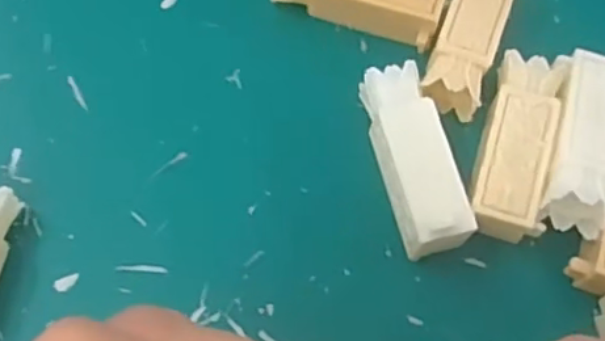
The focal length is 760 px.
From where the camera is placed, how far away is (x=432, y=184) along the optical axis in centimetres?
24.1

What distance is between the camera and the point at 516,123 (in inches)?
9.92

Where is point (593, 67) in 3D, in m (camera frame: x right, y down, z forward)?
(0.097, -0.034, 0.260)

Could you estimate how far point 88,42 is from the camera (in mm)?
277

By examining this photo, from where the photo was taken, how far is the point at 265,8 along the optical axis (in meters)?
0.285

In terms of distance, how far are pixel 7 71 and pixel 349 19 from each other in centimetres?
12.7

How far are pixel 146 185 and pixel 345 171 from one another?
6.9 cm

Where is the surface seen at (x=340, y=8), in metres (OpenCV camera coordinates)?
(0.013, -0.058, 0.273)

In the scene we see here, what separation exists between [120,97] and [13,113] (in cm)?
3.8

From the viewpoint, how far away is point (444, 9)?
267 mm

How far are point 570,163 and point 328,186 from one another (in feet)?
0.252

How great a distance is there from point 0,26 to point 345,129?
0.440ft

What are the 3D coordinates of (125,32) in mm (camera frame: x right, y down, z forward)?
(-66, -52, 280)

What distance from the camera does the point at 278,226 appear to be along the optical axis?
0.838ft

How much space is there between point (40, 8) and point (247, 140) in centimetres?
9.6

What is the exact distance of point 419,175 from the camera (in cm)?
24.2

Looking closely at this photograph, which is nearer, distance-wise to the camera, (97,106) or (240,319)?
(240,319)

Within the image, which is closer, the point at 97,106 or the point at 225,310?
the point at 225,310

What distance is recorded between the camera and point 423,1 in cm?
26.8

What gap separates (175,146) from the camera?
263mm
